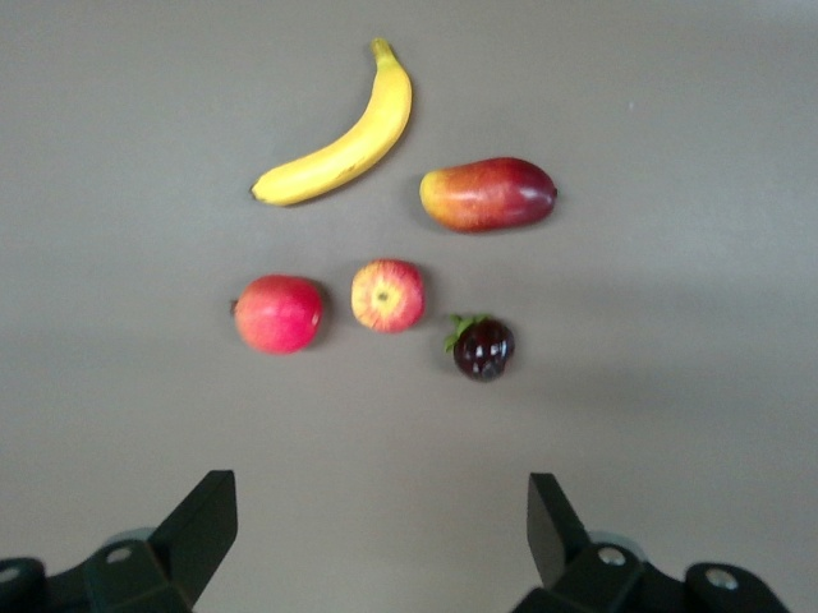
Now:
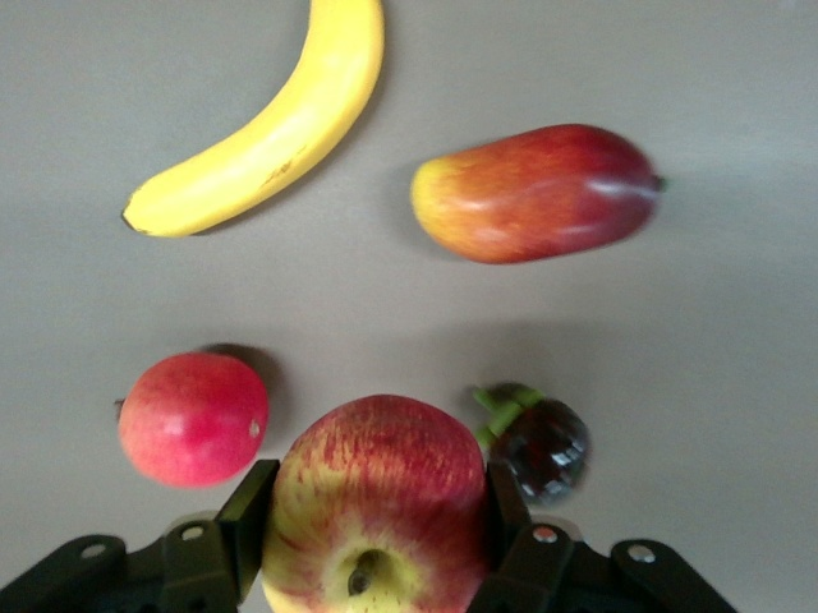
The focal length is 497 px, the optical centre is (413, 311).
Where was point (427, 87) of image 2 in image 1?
[434, 132]
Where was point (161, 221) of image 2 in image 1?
[274, 193]
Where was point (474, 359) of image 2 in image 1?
[450, 296]
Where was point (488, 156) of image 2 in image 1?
[463, 169]
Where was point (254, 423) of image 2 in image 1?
[315, 316]
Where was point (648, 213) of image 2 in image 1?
[549, 208]
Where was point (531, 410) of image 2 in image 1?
[480, 322]
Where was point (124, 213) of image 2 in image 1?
[252, 188]
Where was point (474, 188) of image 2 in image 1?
[454, 186]
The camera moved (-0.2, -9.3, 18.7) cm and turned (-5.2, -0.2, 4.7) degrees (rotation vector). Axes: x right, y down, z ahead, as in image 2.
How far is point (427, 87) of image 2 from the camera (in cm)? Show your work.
Same point in image 1: (434, 132)
Lens distortion: small
With the camera's turn undone = (434, 132) rotated by (5.2, 0.2, -4.7) degrees = (419, 78)
Parallax in y = 78 - 87 = -9 px, too small to triangulate
Depth ≈ 27.3 cm
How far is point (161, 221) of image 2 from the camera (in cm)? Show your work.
Same point in image 1: (274, 193)
Lens distortion: small
With the camera's turn undone = (274, 193) rotated by (5.2, 0.2, -4.7) degrees = (261, 157)
Parallax in x = 261 - 161 = 100 px
Pixels from centre = 261 - 413 = -152 px
Depth = (focal length * move right - pixels from centre * move ahead) / parallax = (497 * (-0.2) - (-152) * 18.7) / 100 = (-99.4 - (-2842.4)) / 100 = 2743 / 100 = 27.4 cm
